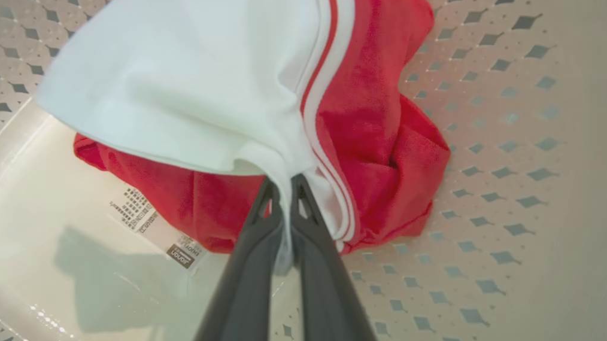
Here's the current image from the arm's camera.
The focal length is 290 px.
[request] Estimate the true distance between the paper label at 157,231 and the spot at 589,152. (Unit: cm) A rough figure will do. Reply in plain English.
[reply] The paper label at 157,231 and the spot at 589,152 sit about 21 centimetres from each other.
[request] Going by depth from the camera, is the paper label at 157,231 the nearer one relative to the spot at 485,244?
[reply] no
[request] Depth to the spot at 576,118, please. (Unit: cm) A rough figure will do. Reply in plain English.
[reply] The distance from the camera to the spot at 576,118 is 12 centimetres.
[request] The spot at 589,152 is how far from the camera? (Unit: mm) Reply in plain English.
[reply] The spot at 589,152 appears at a camera distance of 113 millimetres.
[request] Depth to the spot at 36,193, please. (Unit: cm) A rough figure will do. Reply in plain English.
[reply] The estimated depth of the spot at 36,193 from the camera is 15 centimetres.
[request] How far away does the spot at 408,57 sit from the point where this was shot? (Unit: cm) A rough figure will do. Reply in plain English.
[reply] From the viewpoint of this photo, the spot at 408,57 is 15 centimetres away.
